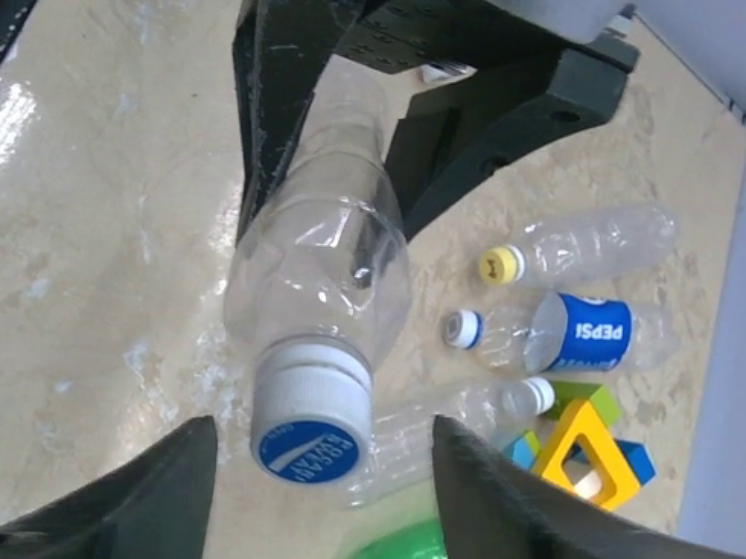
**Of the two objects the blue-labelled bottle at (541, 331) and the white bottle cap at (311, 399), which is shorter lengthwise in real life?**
The white bottle cap

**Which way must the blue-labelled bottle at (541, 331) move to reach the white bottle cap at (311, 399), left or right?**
Left

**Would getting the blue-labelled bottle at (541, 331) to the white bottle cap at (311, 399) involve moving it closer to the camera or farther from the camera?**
Closer

